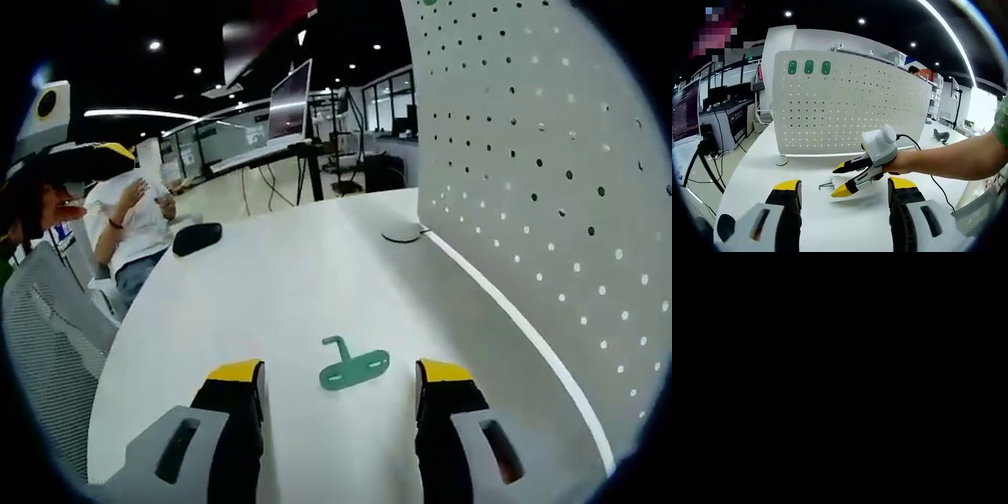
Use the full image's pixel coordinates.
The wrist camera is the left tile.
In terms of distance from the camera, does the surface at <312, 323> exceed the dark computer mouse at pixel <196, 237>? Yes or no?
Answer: no
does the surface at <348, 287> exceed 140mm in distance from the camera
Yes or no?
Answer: yes
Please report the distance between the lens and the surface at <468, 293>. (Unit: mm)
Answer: About 179mm from the camera.
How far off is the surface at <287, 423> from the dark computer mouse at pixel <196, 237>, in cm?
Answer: It's about 31.7cm.
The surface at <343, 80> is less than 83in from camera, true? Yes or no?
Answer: no
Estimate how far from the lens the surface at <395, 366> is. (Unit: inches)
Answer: Its depth is about 5.2in.
